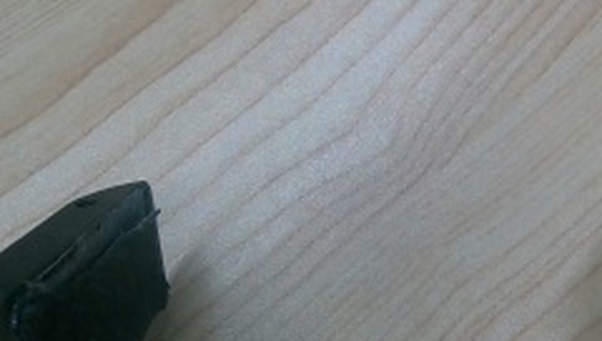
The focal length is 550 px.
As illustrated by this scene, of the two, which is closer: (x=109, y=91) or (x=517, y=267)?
(x=517, y=267)

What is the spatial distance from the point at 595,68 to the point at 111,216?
0.102 metres

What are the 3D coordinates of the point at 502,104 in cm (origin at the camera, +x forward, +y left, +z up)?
(11.3, -4.3, 1.4)

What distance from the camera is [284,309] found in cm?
9.8

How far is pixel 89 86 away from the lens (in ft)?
0.413

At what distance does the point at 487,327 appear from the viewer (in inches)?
3.61

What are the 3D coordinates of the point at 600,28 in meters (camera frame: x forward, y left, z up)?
(0.120, -0.069, 0.033)

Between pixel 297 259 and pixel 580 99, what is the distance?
0.069 m

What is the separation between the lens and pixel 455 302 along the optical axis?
3.72 inches

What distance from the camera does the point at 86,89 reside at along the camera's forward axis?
126mm

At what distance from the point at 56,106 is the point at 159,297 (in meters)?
0.053

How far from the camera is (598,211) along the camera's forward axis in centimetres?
10.0

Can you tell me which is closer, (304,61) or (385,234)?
(385,234)

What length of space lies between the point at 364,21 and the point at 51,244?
0.277ft

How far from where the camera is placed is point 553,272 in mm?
95

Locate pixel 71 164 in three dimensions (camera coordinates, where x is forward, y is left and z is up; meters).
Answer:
(0.117, 0.046, 0.001)

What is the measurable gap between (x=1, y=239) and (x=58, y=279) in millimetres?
54

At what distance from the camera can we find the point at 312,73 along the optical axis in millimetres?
122

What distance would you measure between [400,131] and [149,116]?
53 millimetres

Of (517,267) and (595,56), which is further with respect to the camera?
(595,56)

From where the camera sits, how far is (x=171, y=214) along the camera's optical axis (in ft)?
0.358
